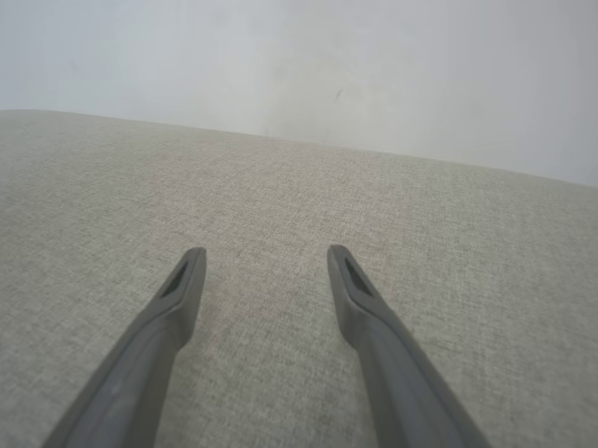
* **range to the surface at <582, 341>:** 9.6 centimetres
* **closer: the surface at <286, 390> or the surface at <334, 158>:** The surface at <286, 390>
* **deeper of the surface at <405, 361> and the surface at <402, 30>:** The surface at <402, 30>
